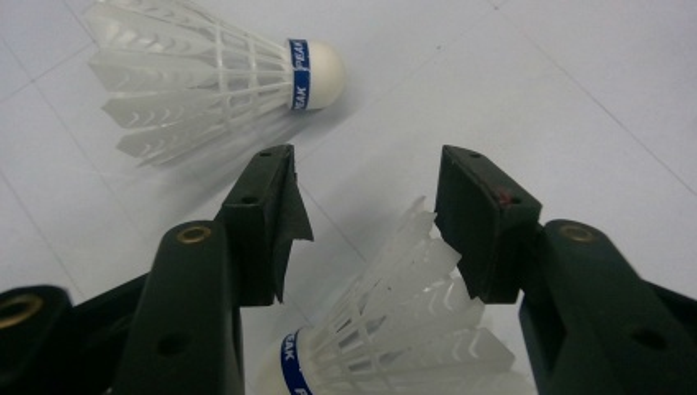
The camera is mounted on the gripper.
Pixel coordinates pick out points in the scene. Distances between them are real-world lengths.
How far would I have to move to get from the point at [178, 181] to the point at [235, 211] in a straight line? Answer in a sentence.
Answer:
distance from the point at [178, 181] to the point at [235, 211] is roughly 0.081m
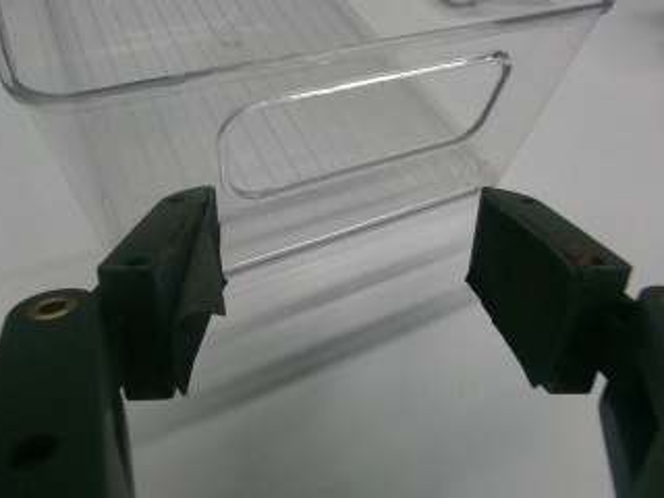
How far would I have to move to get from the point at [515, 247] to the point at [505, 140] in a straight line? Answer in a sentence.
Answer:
distance from the point at [515, 247] to the point at [505, 140] is roughly 0.091m
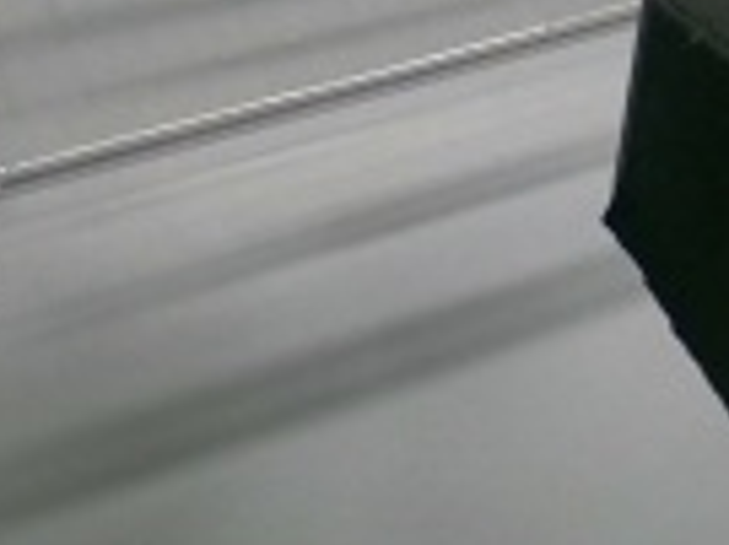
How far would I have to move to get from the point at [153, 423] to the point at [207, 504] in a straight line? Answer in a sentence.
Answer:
distance from the point at [153, 423] to the point at [207, 504] is roughly 0.011m
